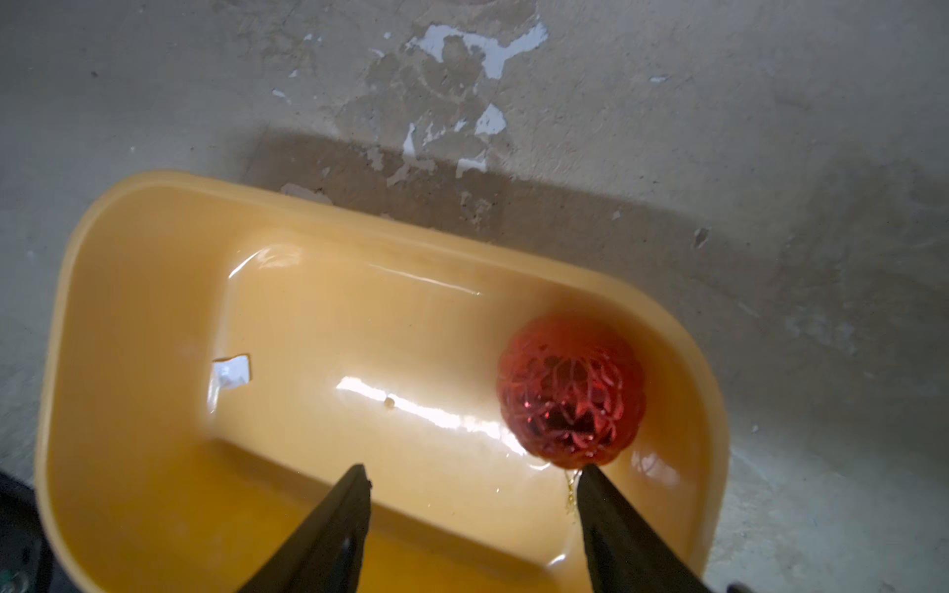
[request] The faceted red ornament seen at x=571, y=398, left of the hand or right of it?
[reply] right
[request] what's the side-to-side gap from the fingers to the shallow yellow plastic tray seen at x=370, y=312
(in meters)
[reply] 0.055 meters left
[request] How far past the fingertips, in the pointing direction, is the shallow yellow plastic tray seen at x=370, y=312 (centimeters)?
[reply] 9.0 centimeters
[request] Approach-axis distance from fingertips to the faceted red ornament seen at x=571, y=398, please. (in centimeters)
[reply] 2.3 centimeters
